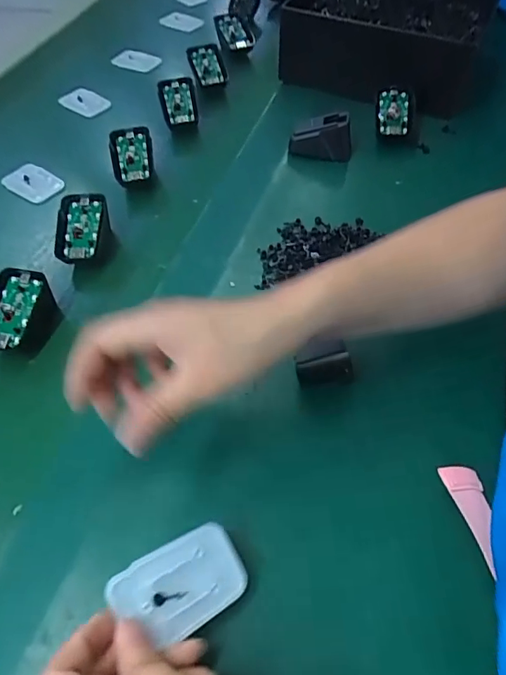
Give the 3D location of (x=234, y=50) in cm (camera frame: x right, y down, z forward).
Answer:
(-2.6, -40.1, 67.7)

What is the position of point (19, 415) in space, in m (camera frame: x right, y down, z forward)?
(-0.179, 0.060, 0.373)

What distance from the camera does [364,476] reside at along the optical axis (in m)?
0.344

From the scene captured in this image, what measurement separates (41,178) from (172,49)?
0.402 metres

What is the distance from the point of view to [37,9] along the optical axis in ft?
2.783

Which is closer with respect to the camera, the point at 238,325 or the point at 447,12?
the point at 238,325

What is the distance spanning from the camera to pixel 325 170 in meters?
0.525

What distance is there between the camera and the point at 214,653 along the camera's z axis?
0.279m

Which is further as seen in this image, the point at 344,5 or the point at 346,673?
the point at 344,5

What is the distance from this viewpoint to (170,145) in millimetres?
577

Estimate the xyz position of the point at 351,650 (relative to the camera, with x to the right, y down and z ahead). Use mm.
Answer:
(57, 182, 283)

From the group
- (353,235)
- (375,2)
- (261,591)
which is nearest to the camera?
(261,591)

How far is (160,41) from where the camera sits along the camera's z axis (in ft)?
2.487

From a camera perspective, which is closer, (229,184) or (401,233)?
(401,233)

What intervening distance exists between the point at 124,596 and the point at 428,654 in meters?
0.175

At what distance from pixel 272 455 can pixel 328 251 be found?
0.650 feet

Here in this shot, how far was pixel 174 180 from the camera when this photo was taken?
1.927 feet

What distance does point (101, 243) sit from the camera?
45.6cm

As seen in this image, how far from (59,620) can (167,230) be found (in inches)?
14.33

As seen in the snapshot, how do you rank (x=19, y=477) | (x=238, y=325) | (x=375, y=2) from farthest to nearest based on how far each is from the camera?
(x=375, y=2) > (x=19, y=477) > (x=238, y=325)

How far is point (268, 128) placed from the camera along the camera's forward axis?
59.8 centimetres

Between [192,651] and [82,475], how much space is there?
0.132 meters

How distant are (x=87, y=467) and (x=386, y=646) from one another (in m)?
0.215
